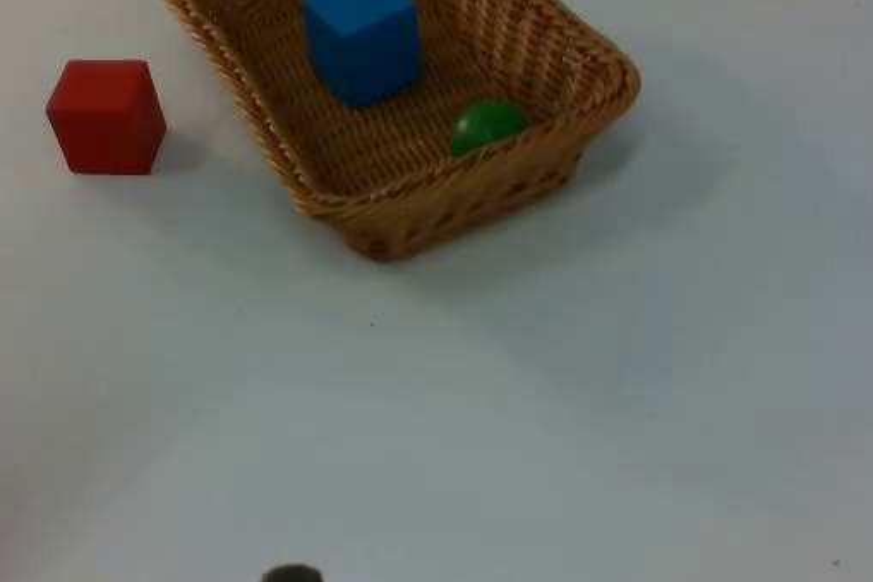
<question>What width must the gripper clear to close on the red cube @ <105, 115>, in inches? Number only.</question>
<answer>2.7</answer>
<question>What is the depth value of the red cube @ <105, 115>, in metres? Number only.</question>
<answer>0.592</answer>
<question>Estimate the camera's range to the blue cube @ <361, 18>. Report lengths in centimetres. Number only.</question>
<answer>58.8</answer>
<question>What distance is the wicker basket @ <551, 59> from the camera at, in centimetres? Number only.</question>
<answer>58.2</answer>
